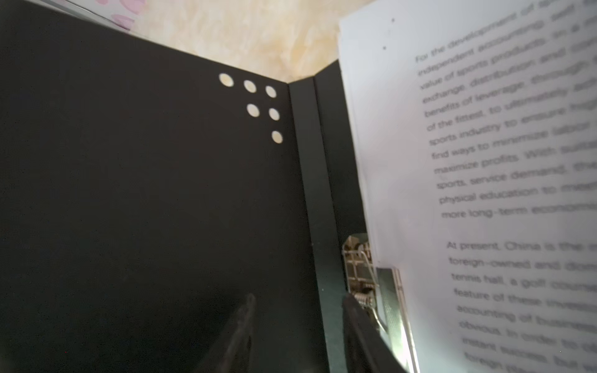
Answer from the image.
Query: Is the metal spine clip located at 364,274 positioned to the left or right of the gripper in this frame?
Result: Right
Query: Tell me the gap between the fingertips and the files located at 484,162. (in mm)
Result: Around 101 millimetres
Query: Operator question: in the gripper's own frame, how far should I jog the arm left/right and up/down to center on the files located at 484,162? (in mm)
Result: Right by 81 millimetres; up by 57 millimetres
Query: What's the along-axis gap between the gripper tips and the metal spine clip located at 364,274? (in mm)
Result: Around 26 millimetres
